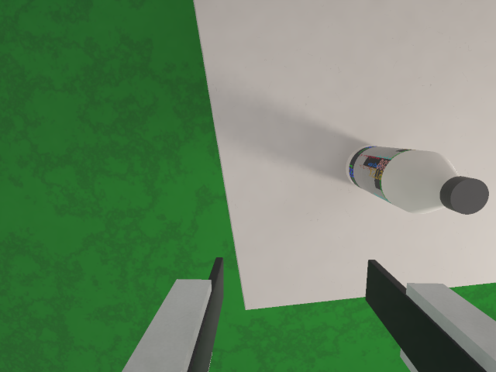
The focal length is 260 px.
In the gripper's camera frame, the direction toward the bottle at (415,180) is up.
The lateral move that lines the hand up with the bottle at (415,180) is 13.2 cm to the right.
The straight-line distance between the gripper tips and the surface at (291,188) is 28.9 cm.
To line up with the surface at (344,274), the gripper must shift right.
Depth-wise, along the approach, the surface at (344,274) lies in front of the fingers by 29.3 cm.
